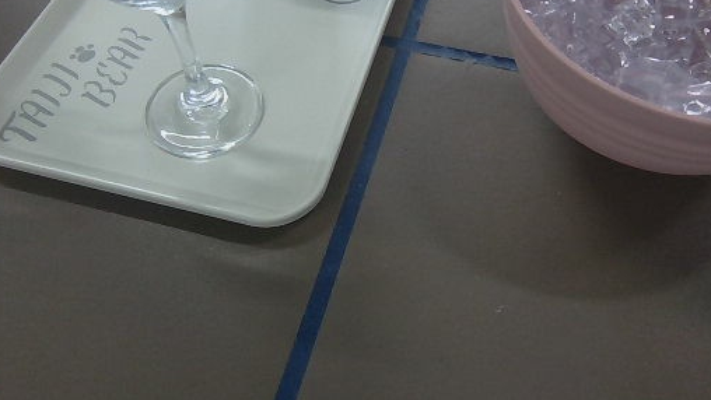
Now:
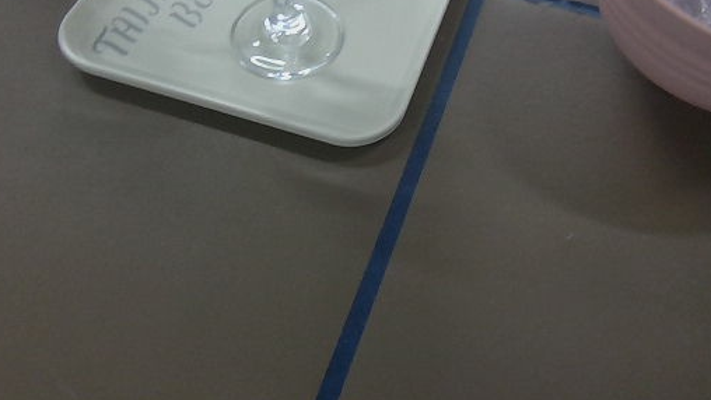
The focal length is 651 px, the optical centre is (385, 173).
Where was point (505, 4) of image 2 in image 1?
[430, 64]
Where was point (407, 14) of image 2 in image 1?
[329, 80]
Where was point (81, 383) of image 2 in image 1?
out of view
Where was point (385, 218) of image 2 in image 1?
[308, 303]
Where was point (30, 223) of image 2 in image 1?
out of view
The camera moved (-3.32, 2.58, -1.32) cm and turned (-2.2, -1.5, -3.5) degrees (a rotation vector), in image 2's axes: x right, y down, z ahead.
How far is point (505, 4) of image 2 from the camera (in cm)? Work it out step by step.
Same point in image 1: (430, 64)
Lens distortion: small
Corrected for the turn = (430, 64) rotated by (2.2, 1.5, 3.5) degrees = (455, 41)
Parallax in x = 455 − 505 = -50 px
Pixels from centre = 455 − 385 = 70 px
Depth = (focal length × move right − pixels from centre × move ahead) ÷ parallax = (651 × (-3.32) − 70 × (-1.32)) ÷ (-50) = (-2161.32 − (-92.4)) ÷ (-50) = -2068.92 ÷ (-50) = 41.4 cm
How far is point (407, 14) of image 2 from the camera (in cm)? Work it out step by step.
Same point in image 1: (329, 80)
Lens distortion: small
Corrected for the turn = (329, 80) rotated by (2.2, 1.5, 3.5) degrees = (352, 52)
Parallax in x = 352 − 407 = -55 px
Pixels from centre = 352 − 385 = -33 px
Depth = (focal length × move right − pixels from centre × move ahead) ÷ parallax = (651 × (-3.32) − (-33) × (-1.32)) ÷ (-55) = (-2161.32 − 43.56) ÷ (-55) = -2204.88 ÷ (-55) = 40.1 cm
